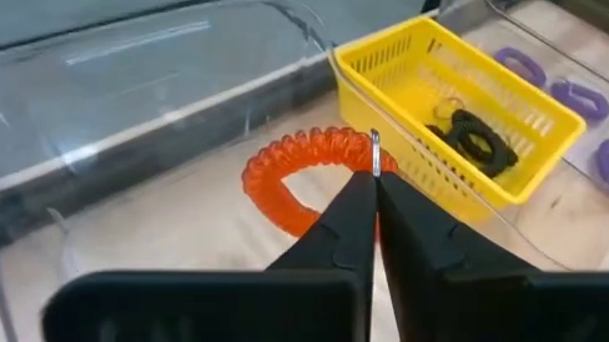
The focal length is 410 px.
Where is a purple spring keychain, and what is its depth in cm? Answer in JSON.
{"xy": [569, 92], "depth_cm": 38.8}
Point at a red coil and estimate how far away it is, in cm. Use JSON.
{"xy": [283, 154], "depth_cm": 13.3}
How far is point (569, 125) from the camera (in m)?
0.282
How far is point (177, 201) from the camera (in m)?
0.244
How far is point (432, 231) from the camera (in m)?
0.071
